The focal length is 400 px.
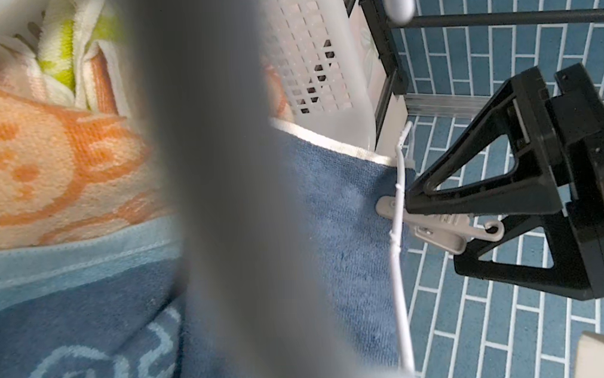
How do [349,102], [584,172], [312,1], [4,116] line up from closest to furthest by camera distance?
[584,172]
[4,116]
[312,1]
[349,102]

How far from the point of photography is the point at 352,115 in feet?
1.22

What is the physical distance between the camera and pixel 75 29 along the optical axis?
246 mm

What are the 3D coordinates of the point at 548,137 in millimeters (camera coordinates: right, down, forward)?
(107, -21, 156)

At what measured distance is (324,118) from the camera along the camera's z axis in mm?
383

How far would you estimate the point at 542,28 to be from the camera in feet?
1.92

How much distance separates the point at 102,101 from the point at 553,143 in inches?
9.35

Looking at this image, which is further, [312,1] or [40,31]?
[312,1]

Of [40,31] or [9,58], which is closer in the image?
[9,58]

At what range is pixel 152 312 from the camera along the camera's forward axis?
23.9 cm

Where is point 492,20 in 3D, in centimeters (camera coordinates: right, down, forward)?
(26.8, -22.2, 51.4)

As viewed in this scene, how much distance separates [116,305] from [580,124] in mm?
234

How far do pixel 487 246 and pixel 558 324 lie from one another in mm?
472

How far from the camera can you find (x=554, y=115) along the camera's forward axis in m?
0.16

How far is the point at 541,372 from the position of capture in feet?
1.74

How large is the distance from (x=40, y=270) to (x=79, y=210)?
0.096 feet

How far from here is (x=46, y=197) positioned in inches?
7.16
